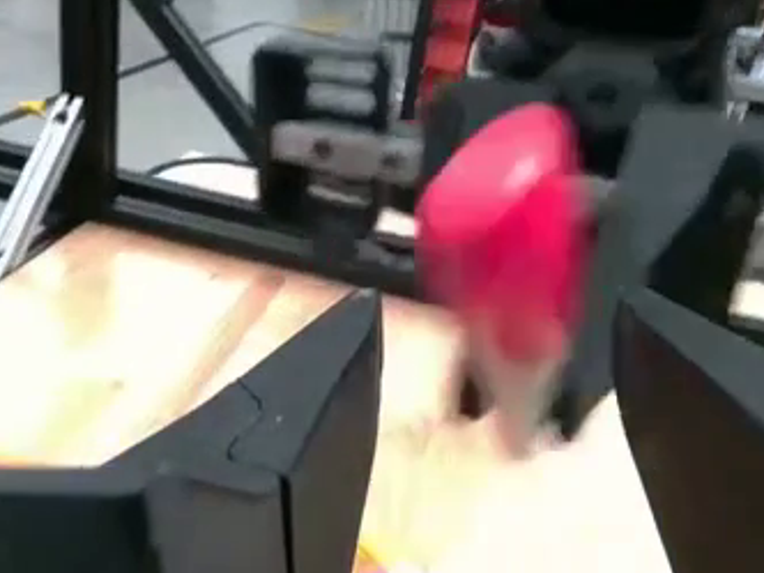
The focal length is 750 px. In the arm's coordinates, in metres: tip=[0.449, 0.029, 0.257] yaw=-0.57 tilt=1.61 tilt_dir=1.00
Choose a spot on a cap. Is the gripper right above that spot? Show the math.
Cap: pixel (505, 240)
Spot straight below the gripper: below the picture
Offset right in the picture ~ -0.003 m
Offset up in the picture ~ -0.019 m (as if seen from straight overhead; perspective puts the point's pixel above the landing spot)
Picture right, in the arm's axes = (cos(yaw), sin(yaw)) = (cos(-0.57), sin(-0.57)) = (0.842, -0.540)
Picture up, in the arm's axes = (-sin(yaw), cos(yaw)) = (0.540, 0.842)
Move = offset right * picture right + offset up * picture up = -0.003 * (0.842, -0.540) + (-0.019) * (0.540, 0.842) = (-0.013, -0.014) m
New position = tip + move = (0.449, 0.029) + (-0.013, -0.014) = (0.436, 0.015) m
Distance to move = sqrt((-0.013)**2 + (-0.014)**2) = 0.019 m
Lined up (within 0.02 m)? 0.019 < 0.02, so yes
